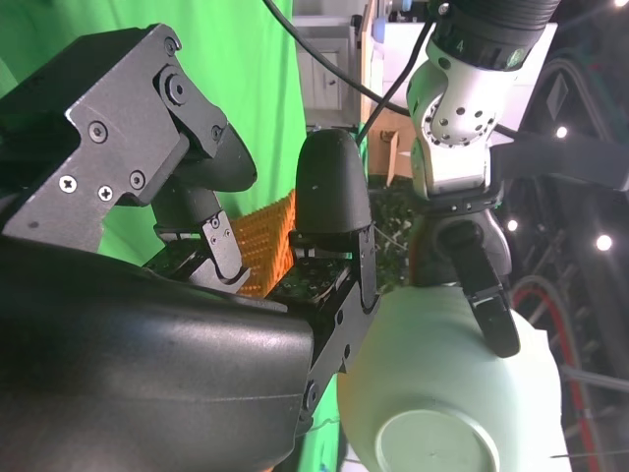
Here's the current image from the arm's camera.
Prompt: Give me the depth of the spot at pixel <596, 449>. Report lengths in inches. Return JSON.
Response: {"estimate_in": 131.0}

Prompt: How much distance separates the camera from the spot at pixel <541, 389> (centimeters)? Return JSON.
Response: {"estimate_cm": 28.1}

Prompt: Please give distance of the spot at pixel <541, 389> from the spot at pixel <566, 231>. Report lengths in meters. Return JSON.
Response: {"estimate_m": 4.286}

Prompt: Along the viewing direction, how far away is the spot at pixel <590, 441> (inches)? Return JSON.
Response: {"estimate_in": 133.6}

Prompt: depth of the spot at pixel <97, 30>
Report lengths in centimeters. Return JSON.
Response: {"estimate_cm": 24.6}

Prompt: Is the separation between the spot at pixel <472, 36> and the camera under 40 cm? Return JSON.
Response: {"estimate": true}

